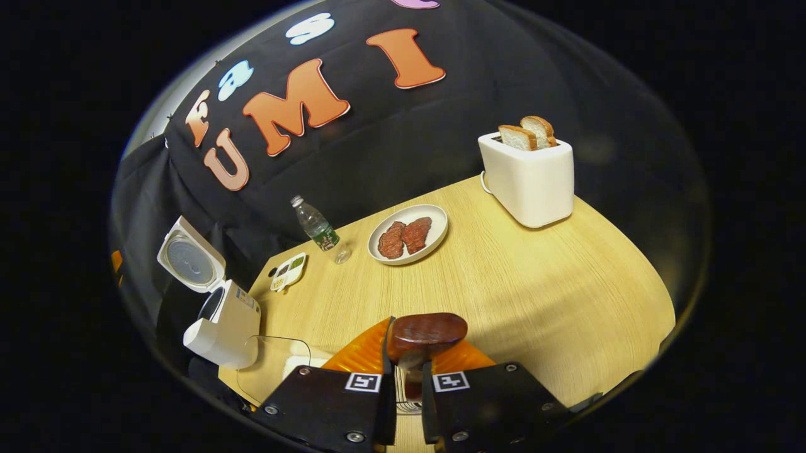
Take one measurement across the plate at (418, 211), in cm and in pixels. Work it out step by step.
Actual span ~ 20.4 cm
Edges: (370, 254), (447, 216)
Span in pixels = sqrt((447 - 370)**2 + (254 - 216)**2) = 86 px
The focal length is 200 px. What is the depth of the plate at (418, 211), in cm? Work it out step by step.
Distance = focal length * actual span / span in pixels = 200 * 20.4 / 86 = 47.4 cm
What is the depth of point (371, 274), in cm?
42.9
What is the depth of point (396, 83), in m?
0.44
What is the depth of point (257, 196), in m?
0.72
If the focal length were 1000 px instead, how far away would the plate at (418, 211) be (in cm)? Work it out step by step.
Distance = focal length * actual span / span in pixels = 1000 * 20.4 / 86 = 237.2 cm
